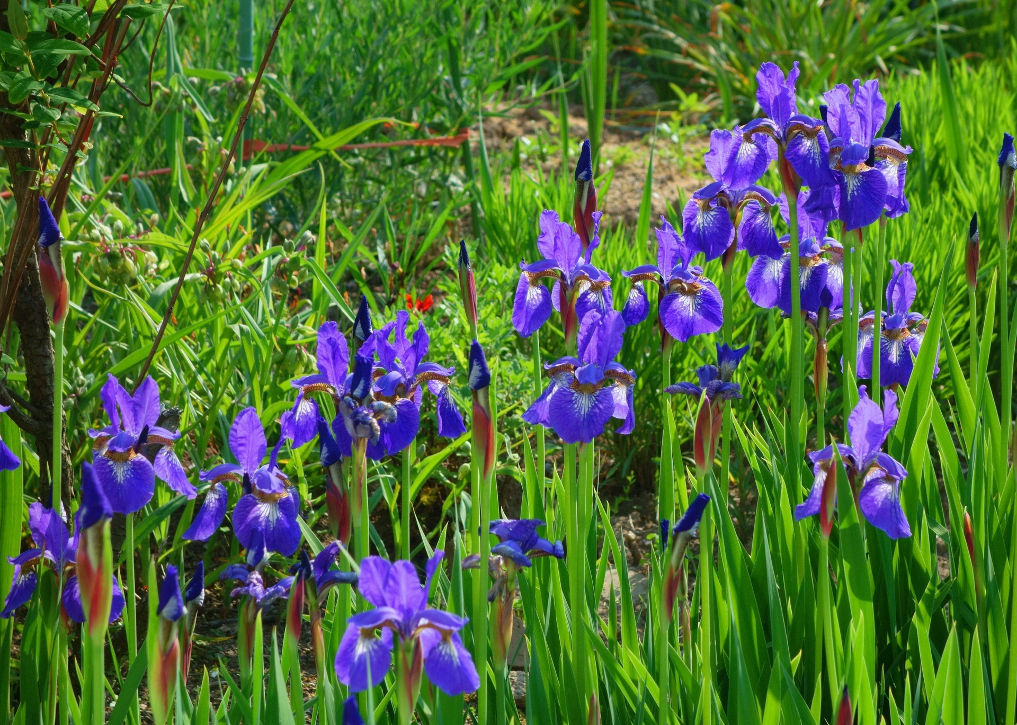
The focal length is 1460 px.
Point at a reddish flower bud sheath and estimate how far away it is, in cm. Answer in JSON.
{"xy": [51, 263], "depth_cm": 84.4}
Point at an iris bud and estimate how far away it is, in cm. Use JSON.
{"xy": [972, 252], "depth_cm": 102.7}
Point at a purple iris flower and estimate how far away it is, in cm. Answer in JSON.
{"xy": [865, 467], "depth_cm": 87.2}
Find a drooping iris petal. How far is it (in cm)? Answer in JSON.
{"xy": [364, 651], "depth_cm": 73.5}
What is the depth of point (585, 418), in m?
0.84
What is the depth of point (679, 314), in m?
0.95
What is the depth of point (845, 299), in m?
1.01
